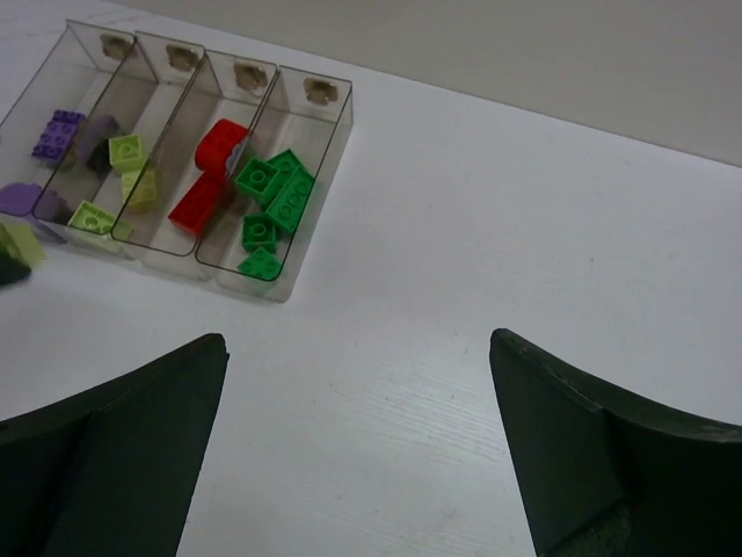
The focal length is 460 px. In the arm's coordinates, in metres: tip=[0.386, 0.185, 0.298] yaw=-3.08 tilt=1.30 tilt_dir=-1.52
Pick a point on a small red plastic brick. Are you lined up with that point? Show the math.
Small red plastic brick: at (191, 214)
Going straight down, the gripper lands at: (362, 434)
Offset right in the image ≈ -0.166 m
Offset up in the image ≈ 0.202 m
Image right, in the arm's axes = (cos(yaw), sin(yaw)) = (cos(-3.08), sin(-3.08)) = (-0.998, -0.062)
Image up, in the arm's axes = (-sin(yaw), cos(yaw)) = (0.062, -0.998)
Move = offset right × image right + offset up × image up = -0.166 × (-0.998, -0.062) + 0.202 × (0.062, -0.998) = (0.178, -0.191) m
Goal = tip + move = (0.386, 0.185) + (0.178, -0.191) = (0.564, -0.006) m
Length of the move = √(0.178² + (-0.191)²) = 0.261 m
Lined up (within 0.02 m)? 0.261 ≥ 0.02, so no
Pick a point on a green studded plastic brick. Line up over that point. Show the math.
Green studded plastic brick: at (284, 211)
Going straight down, the gripper lands at: (362, 434)
Offset right in the image ≈ -0.075 m
Offset up in the image ≈ 0.201 m
Image right, in the arm's axes = (cos(yaw), sin(yaw)) = (cos(-3.08), sin(-3.08)) = (-0.998, -0.062)
Image up, in the arm's axes = (-sin(yaw), cos(yaw)) = (0.062, -0.998)
Move = offset right × image right + offset up × image up = -0.075 × (-0.998, -0.062) + 0.201 × (0.062, -0.998) = (0.087, -0.196) m
Goal = tip + move = (0.386, 0.185) + (0.087, -0.196) = (0.473, -0.011) m
Length of the move = √(0.087² + (-0.196)²) = 0.214 m
Lined up already (within 0.02 m)? 0.214 ≥ 0.02, so no
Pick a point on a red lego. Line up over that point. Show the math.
Red lego: at (225, 136)
Going straight down, the gripper lands at: (362, 434)
Offset right in the image ≈ -0.137 m
Offset up in the image ≈ 0.280 m
Image right, in the arm's axes = (cos(yaw), sin(yaw)) = (cos(-3.08), sin(-3.08)) = (-0.998, -0.062)
Image up, in the arm's axes = (-sin(yaw), cos(yaw)) = (0.062, -0.998)
Move = offset right × image right + offset up × image up = -0.137 × (-0.998, -0.062) + 0.280 × (0.062, -0.998) = (0.154, -0.271) m
Goal = tip + move = (0.386, 0.185) + (0.154, -0.271) = (0.540, -0.086) m
Length of the move = √(0.154² + (-0.271)²) = 0.312 m
Lined up already (within 0.02 m)? 0.312 ≥ 0.02, so no
